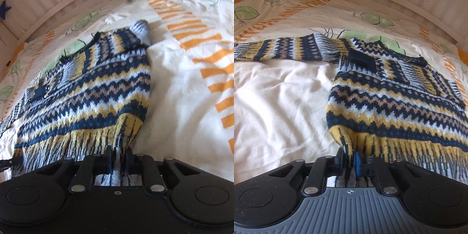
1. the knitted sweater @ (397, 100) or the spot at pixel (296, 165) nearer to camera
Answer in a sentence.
The nearer to the camera, of the knitted sweater @ (397, 100) and the spot at pixel (296, 165), is the spot at pixel (296, 165).
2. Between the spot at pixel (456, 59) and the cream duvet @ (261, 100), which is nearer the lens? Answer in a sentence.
Depth-wise, of the cream duvet @ (261, 100) and the spot at pixel (456, 59), the nearer is the cream duvet @ (261, 100).
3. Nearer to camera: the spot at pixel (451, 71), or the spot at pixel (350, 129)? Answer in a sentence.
Of the two, the spot at pixel (451, 71) and the spot at pixel (350, 129), the one nearest the camera is the spot at pixel (350, 129).
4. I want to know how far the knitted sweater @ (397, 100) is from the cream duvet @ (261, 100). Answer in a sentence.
The estimated distance from the cream duvet @ (261, 100) to the knitted sweater @ (397, 100) is 22.3 cm.
